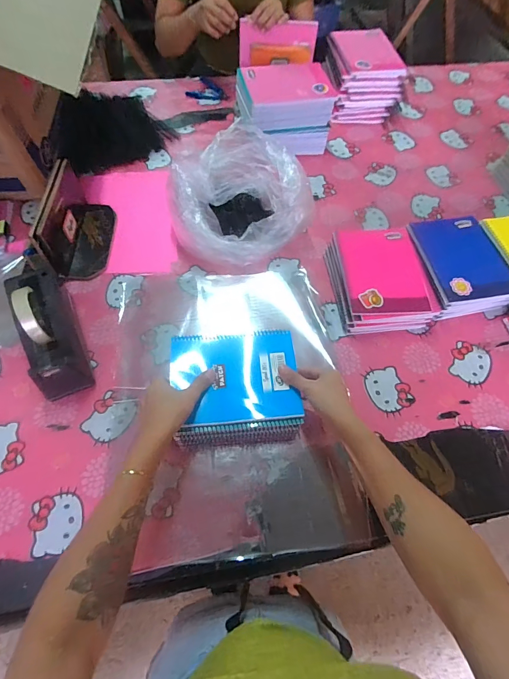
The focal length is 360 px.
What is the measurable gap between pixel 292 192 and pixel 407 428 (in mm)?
464

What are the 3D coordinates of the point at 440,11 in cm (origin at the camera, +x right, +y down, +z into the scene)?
(104.5, -183.5, 200.1)

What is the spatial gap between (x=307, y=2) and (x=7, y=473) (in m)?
1.44

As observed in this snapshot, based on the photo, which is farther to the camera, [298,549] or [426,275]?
[426,275]

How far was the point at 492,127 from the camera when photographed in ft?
3.30

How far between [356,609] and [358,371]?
102.1cm

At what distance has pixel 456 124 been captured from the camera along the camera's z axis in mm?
1006

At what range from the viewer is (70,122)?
2.885 feet

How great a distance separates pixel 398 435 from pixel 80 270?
2.203ft

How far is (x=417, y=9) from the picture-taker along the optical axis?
206.6cm

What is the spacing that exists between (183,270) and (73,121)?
0.52 m

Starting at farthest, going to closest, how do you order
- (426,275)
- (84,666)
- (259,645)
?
(426,275) → (259,645) → (84,666)

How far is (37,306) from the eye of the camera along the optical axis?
0.57 metres

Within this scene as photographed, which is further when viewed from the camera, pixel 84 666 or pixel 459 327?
pixel 459 327

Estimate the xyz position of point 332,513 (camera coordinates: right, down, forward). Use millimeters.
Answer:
(115, 258, 530)

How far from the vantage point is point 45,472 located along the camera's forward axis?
54.2 cm

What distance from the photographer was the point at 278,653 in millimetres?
327

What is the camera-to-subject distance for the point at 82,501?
53.1 centimetres

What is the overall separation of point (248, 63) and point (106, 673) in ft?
6.11

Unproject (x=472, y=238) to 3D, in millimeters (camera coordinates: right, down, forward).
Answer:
(447, -208, 732)

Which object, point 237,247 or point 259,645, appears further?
point 237,247

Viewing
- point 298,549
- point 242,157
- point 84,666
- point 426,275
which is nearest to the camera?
point 84,666

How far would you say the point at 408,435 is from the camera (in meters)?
0.59
